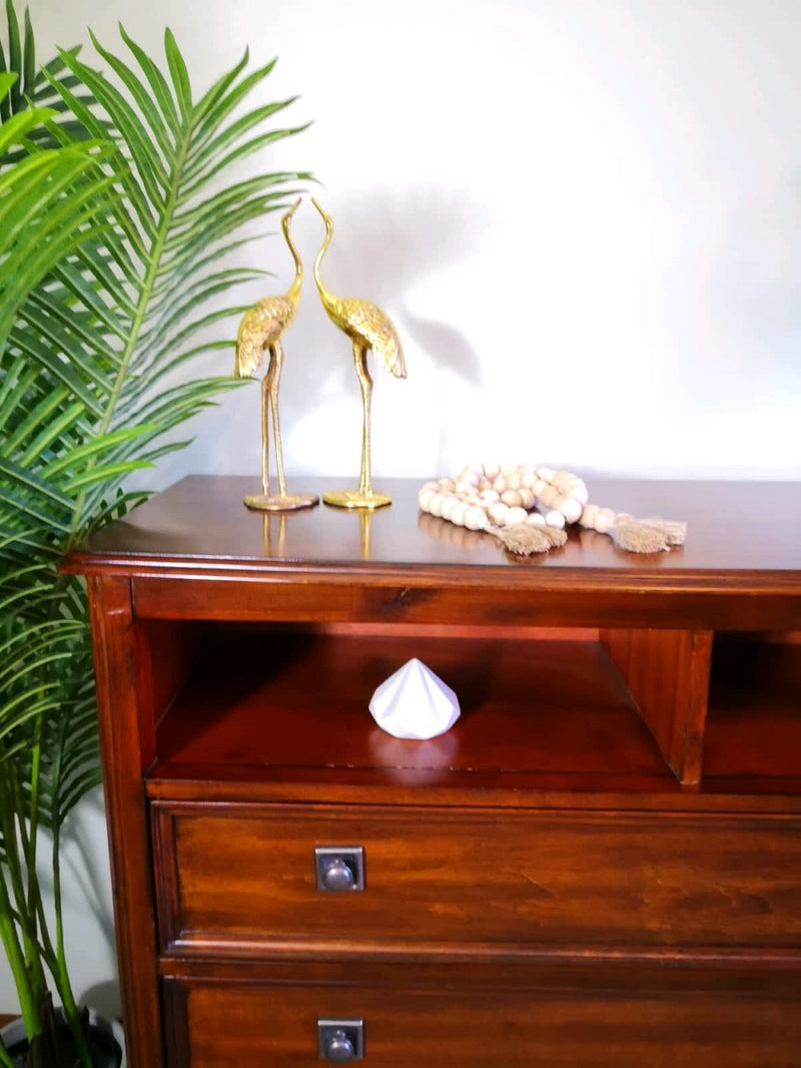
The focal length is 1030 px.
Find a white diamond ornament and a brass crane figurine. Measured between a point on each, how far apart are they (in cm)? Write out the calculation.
White diamond ornament: at (415, 702), depth ≈ 109.6 cm
Brass crane figurine: at (249, 360), depth ≈ 109.6 cm
Offset in the image plane ≈ 40.4 cm
Depth offset = 109.6 − 109.6 = 0.0 cm
Distance = √(offset in the image plane² + depth offset²) = √(40.4² + 0.0²) = 40.4 cm
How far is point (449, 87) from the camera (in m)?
1.317
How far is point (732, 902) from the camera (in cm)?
105.4
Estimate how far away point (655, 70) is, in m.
1.307
